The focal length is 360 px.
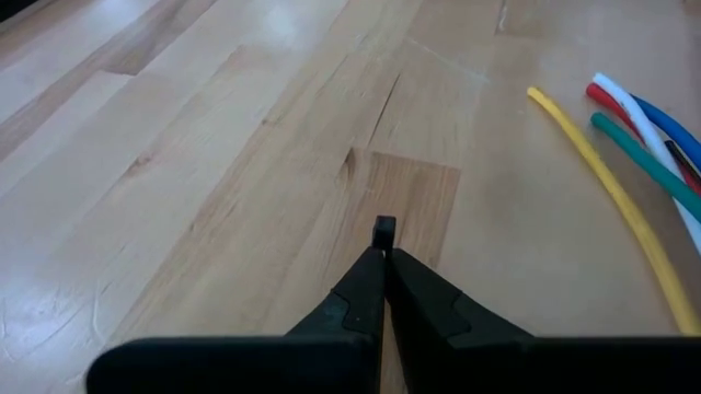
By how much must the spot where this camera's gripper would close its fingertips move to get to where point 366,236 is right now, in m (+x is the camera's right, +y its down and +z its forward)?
(-0.005, -0.006, 0.022)

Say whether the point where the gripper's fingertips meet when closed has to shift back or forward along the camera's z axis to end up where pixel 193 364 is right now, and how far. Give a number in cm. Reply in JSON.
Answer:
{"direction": "back", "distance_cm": 7.5}

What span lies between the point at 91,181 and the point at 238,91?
82 millimetres

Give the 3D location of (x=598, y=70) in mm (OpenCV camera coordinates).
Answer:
(121, -65, 174)

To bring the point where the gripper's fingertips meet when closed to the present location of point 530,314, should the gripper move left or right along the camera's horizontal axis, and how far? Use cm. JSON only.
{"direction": "right", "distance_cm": 4.5}

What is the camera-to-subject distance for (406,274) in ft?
0.278

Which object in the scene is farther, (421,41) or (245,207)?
(421,41)

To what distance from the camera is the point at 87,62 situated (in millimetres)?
222

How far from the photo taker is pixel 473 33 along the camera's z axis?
0.202 m

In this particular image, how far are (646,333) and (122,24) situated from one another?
332mm

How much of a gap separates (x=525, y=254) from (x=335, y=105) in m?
0.109

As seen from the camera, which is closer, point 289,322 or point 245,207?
point 289,322

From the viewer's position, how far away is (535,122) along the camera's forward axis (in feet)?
0.518

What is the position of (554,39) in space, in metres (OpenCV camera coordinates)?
(0.110, -0.088, 0.192)

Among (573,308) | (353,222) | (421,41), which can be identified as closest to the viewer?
(573,308)

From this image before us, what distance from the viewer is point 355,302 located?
0.069 metres

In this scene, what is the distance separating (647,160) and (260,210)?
0.478 feet

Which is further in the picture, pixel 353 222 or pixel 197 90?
pixel 197 90

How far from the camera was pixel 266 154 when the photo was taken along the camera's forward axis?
0.161 metres

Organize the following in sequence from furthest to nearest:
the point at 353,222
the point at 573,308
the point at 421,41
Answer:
the point at 421,41
the point at 353,222
the point at 573,308

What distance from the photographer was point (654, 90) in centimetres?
16.3

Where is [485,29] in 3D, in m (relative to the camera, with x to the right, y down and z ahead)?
(0.076, -0.100, 0.204)

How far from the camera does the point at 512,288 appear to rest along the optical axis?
0.116 m

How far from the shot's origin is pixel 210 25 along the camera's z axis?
0.234 meters

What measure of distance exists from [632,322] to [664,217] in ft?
0.147

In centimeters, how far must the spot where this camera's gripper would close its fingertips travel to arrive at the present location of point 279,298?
4.0

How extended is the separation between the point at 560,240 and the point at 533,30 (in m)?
0.137
